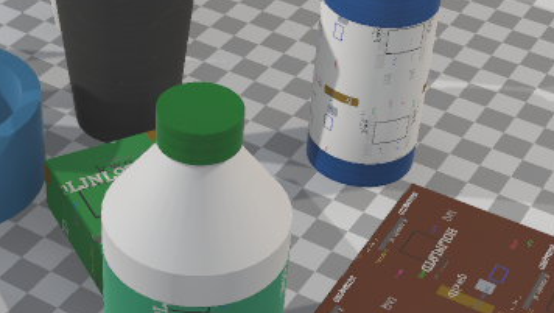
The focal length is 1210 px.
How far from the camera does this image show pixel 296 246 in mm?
575

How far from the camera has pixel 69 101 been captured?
65.5 centimetres

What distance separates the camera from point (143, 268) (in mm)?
411

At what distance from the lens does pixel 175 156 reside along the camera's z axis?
40.3 centimetres

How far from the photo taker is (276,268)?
427mm

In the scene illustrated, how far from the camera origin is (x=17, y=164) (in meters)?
0.564

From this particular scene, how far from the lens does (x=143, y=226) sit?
1.348ft

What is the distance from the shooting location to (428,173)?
24.65 inches
